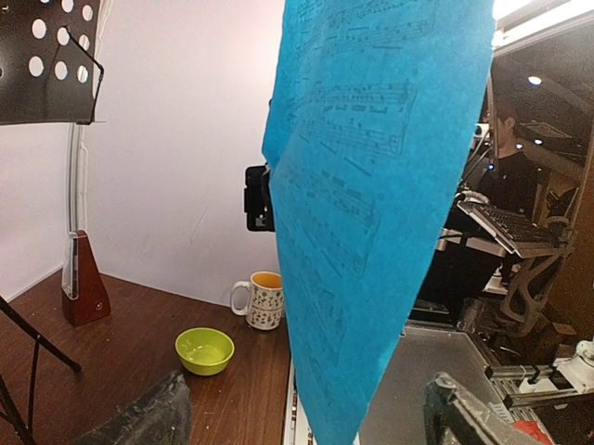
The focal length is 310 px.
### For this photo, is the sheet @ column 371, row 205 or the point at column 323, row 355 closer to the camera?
The sheet @ column 371, row 205

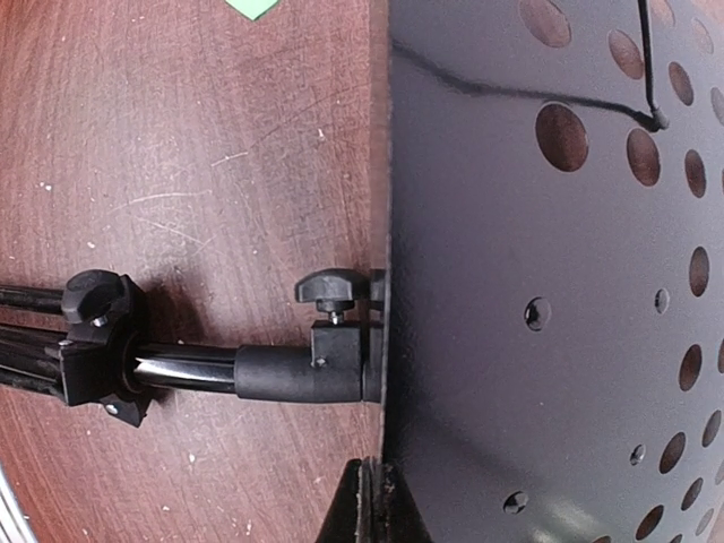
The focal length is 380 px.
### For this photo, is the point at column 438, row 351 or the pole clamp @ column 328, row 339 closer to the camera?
The point at column 438, row 351

